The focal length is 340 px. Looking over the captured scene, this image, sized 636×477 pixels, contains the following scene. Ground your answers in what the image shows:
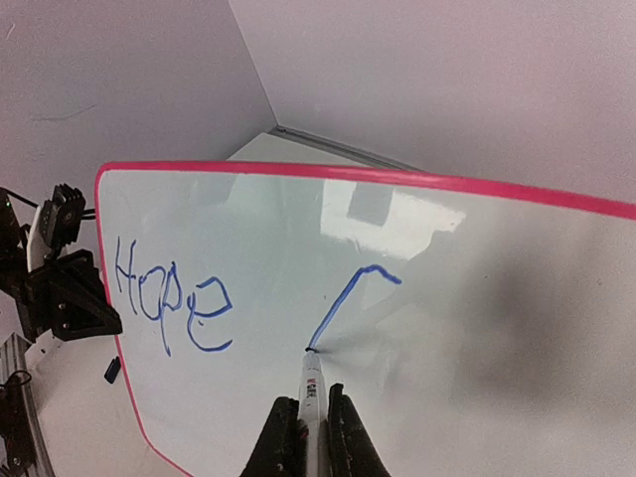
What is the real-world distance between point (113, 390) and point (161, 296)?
0.31m

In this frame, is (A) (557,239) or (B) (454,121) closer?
(A) (557,239)

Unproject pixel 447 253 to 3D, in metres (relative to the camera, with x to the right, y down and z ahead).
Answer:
(0.051, 0.006, 0.122)

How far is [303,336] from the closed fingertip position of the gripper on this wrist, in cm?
6.9

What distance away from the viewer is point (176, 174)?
180 mm

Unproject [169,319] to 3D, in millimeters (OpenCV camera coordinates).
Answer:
(-96, 55, 216)

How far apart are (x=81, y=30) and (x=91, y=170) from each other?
0.25 metres

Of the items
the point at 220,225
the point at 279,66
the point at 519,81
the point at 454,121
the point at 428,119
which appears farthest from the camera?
the point at 279,66

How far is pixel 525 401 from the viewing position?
0.377ft

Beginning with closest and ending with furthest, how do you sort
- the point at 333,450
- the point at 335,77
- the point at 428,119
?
the point at 333,450
the point at 428,119
the point at 335,77

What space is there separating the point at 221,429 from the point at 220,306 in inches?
4.34

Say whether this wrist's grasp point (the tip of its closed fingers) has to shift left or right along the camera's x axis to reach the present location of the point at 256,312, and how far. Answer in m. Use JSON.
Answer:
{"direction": "left", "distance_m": 0.030}

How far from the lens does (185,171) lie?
17.7cm

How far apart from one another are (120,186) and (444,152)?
1.423 feet

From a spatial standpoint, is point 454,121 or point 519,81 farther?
point 454,121

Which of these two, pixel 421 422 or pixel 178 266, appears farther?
pixel 178 266

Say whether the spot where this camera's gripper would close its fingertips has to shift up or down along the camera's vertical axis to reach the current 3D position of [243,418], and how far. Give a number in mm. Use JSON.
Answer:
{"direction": "down", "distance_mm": 69}

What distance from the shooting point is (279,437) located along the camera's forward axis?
67mm

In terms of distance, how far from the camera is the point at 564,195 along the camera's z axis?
0.10 meters

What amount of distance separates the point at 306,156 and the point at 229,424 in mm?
494

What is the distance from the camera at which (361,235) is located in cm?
13.7

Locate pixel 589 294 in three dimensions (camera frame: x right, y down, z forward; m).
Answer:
(0.103, 0.021, 0.097)

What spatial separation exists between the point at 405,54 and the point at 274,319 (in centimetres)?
39.3

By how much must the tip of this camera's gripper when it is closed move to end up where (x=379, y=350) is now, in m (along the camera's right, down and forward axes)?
(0.028, -0.002, 0.050)

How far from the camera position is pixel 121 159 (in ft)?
1.81

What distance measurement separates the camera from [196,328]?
0.20 metres

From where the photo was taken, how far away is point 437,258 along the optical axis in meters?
0.12
